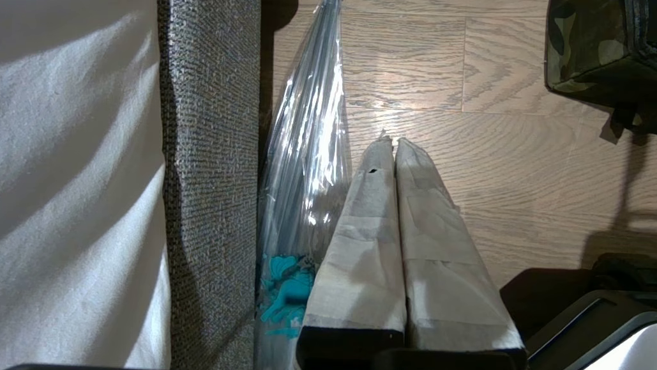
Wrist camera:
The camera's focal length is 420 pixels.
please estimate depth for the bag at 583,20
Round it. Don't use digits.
Forty-four centimetres

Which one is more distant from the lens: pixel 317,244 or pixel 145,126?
Pixel 317,244

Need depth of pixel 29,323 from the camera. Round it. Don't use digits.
Sixteen centimetres

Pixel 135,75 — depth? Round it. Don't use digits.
Twenty-three centimetres

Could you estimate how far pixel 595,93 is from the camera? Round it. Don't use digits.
Fifty centimetres

